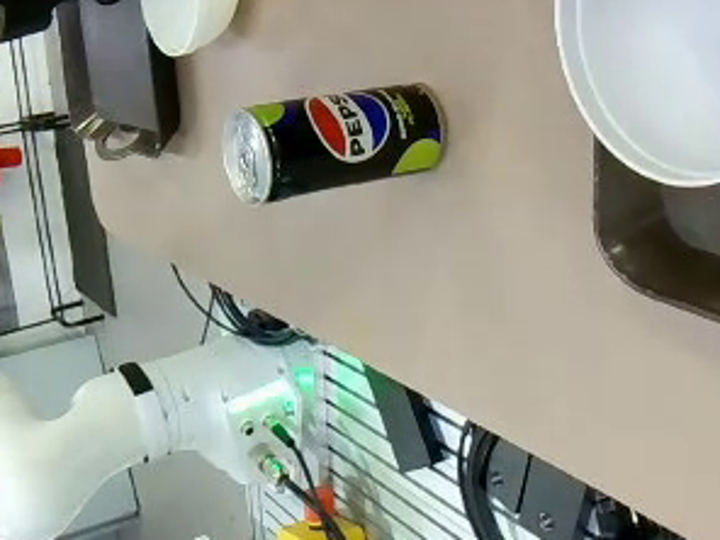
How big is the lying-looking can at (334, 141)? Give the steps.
Actual span ≈ 12.6 cm
Edges: (224, 160), (445, 123)
Apparent span = √((445 − 224)² + (160 − 123)²) = 224 px
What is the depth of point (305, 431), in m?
1.019
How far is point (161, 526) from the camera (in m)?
4.158
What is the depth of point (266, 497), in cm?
110.8
